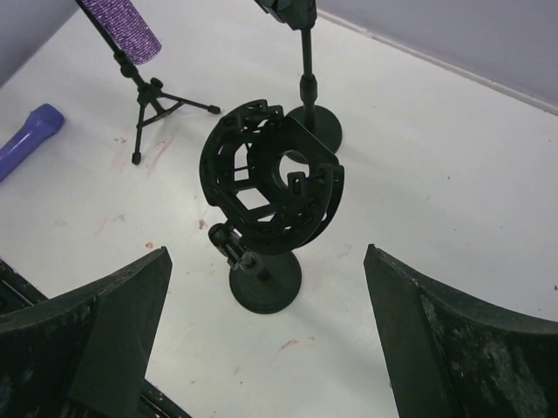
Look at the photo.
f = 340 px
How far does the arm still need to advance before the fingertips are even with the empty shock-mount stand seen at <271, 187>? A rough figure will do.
Estimated 11 cm.
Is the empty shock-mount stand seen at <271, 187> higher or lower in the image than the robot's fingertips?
The empty shock-mount stand seen at <271, 187> is higher in the image.
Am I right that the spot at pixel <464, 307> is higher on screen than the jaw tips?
No.
